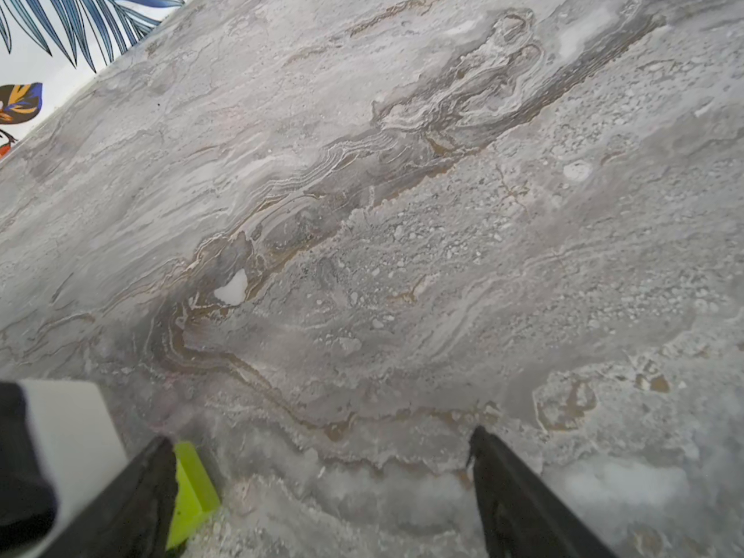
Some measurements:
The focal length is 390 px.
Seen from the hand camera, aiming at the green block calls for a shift down.
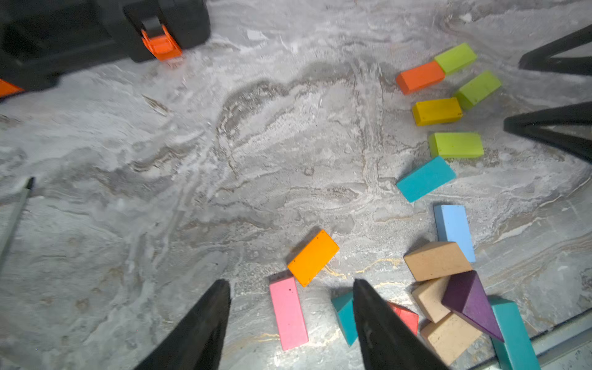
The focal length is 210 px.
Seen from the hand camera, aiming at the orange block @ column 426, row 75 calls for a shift up.
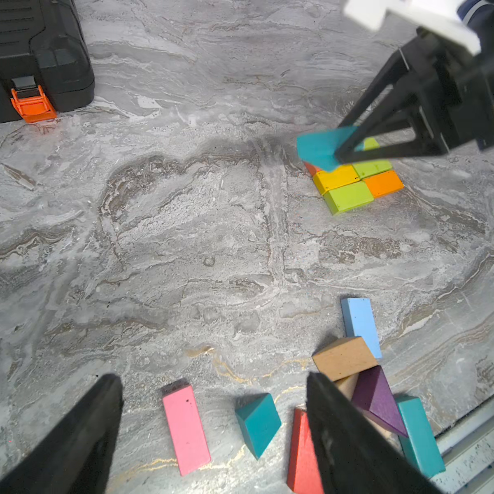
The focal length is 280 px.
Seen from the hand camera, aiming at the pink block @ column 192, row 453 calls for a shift down.
